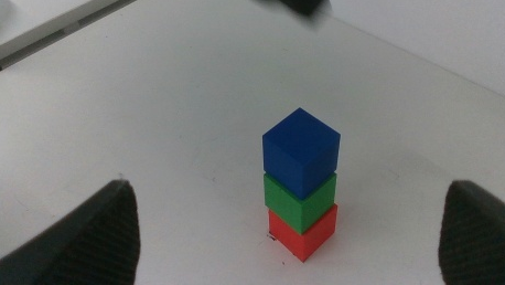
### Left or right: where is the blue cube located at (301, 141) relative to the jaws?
Right.

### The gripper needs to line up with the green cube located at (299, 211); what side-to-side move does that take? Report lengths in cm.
2.7 centimeters to the right.

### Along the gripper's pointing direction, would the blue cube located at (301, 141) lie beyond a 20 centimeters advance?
Yes.

